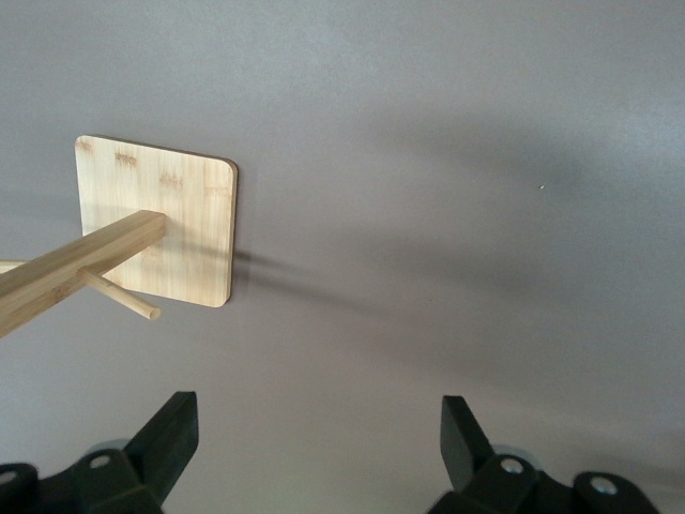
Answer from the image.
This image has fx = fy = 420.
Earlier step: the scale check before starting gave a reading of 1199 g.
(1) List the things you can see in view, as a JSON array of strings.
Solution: ["wooden stand with pegs and a square base", "left black gripper finger", "right black gripper finger", "grey surface"]
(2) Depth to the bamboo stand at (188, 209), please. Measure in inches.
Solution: ~16.1 inches
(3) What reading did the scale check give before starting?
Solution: The scale check gave a reading of 1199 g.
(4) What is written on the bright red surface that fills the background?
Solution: The background surface is plain grey, not bright red, and no writing is visible on it.
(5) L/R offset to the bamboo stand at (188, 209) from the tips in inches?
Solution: left 5.7 inches
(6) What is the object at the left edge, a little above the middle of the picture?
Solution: It is a pale wooden stand with a post, pegs and a square base with rounded corners.
